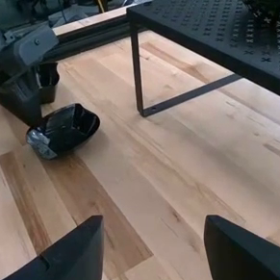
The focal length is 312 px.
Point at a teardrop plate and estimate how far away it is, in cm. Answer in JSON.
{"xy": [67, 127], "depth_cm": 37.1}
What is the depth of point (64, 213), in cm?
31.6
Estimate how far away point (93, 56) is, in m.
0.59
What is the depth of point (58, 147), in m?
0.36
